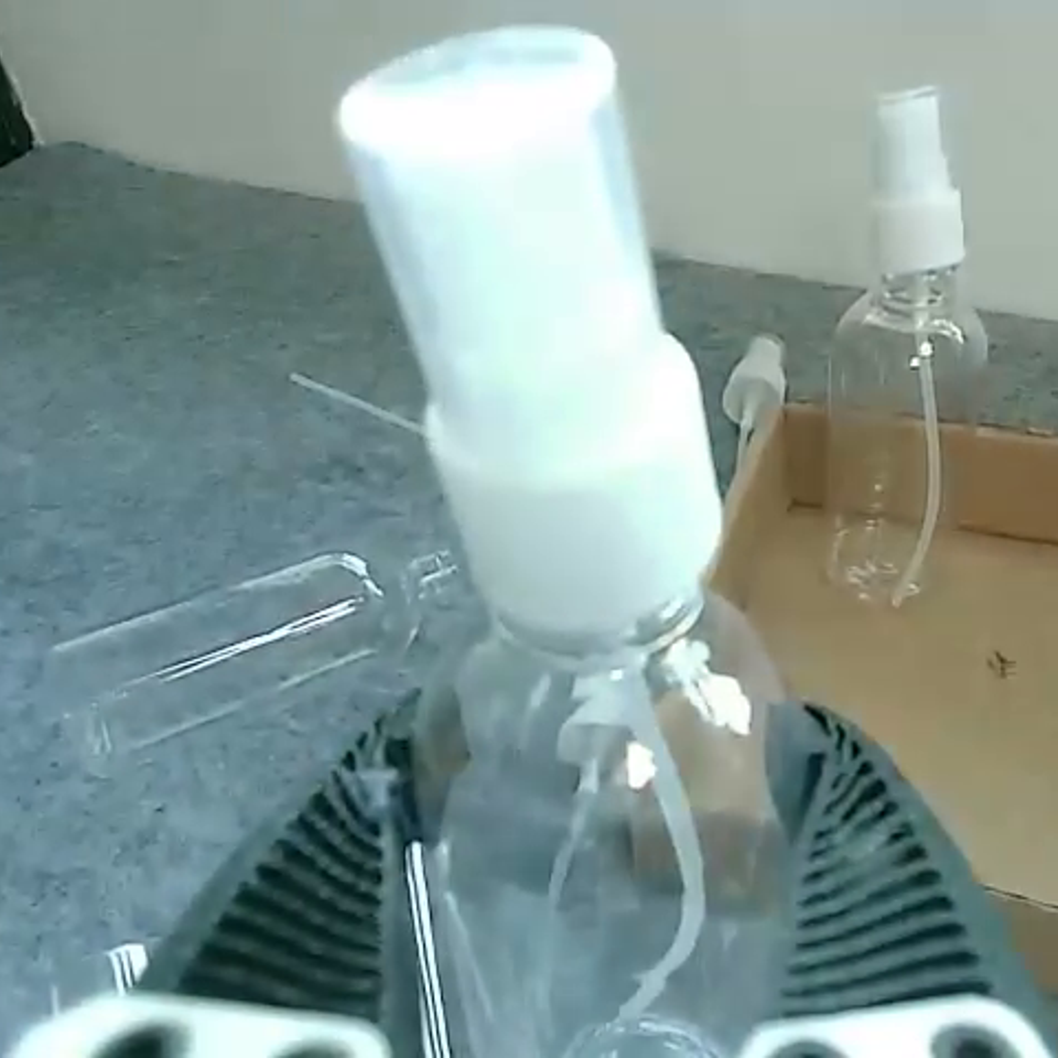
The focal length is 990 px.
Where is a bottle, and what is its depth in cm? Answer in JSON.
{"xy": [911, 342], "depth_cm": 25.5}
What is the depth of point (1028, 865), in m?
0.240
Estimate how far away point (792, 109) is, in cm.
42.4
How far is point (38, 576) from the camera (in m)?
0.341
